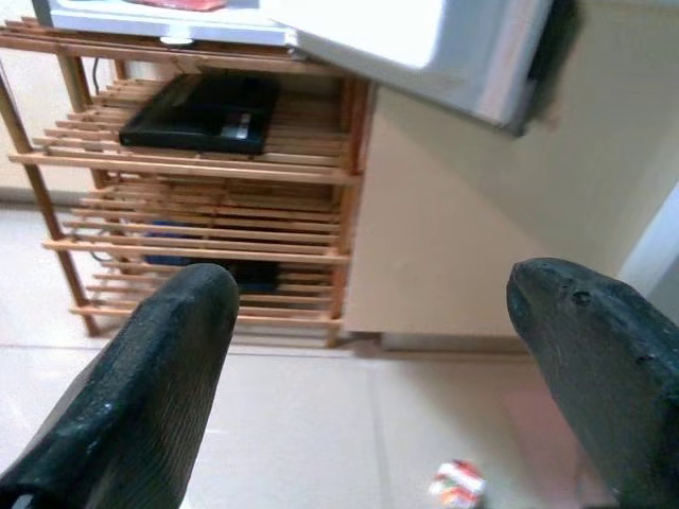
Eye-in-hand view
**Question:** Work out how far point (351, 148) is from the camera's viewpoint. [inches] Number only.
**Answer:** 28.6

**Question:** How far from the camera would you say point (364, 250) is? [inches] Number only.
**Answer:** 32.2

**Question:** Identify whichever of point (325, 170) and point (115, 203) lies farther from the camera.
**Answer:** point (115, 203)

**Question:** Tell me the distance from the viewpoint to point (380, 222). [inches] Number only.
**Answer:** 30.7

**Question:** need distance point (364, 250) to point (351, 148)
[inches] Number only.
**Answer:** 7.8

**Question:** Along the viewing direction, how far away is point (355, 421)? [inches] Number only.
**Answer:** 34.4

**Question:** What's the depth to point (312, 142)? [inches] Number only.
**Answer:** 33.8

